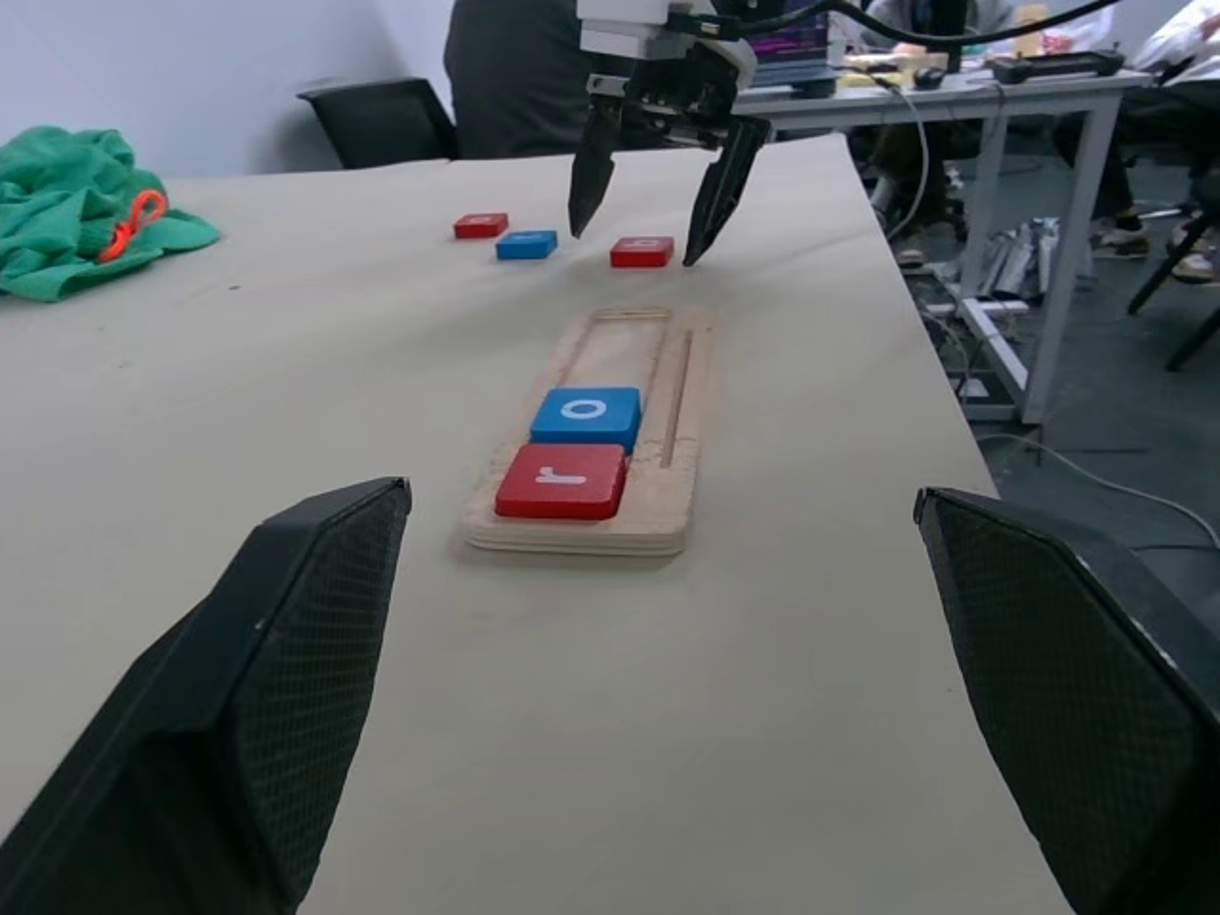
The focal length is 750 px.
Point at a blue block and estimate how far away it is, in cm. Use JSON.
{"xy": [578, 414], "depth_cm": 22.9}
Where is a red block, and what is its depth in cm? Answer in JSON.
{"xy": [557, 481], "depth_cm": 19.9}
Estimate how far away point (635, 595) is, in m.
0.179
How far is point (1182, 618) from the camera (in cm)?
6.3
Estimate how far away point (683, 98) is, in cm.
35.9
